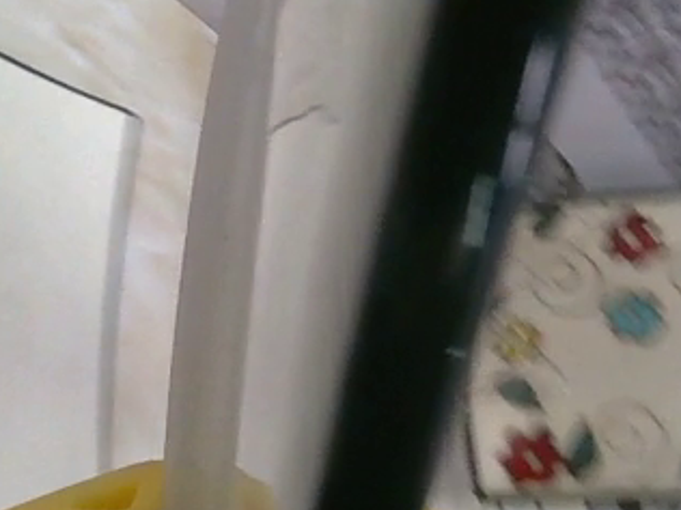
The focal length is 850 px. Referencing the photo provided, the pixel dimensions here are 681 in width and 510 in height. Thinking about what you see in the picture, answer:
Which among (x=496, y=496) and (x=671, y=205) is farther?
(x=671, y=205)

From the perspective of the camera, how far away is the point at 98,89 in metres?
0.403

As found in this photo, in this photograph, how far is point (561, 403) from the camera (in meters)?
0.577

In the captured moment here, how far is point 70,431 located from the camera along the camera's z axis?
1.101ft

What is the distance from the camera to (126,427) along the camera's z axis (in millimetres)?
363

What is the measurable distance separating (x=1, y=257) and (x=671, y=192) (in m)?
0.528

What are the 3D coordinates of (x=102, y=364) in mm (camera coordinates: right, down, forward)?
(-103, 48, 360)

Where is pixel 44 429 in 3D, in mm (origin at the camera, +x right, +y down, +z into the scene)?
(-116, 69, 325)

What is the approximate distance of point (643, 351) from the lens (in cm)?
58.8

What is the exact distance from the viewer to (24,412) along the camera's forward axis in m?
0.320

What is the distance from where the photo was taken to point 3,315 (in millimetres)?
322

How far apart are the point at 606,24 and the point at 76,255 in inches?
13.52

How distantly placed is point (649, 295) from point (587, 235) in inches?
2.29

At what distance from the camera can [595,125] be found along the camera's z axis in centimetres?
60.8

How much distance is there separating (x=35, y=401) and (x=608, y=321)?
1.331 feet

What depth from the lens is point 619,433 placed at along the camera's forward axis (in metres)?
0.563

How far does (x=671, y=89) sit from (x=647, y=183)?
0.114 meters

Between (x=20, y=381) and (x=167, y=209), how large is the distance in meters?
0.131

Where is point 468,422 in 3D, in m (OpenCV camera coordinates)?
(0.081, 0.108, 0.575)
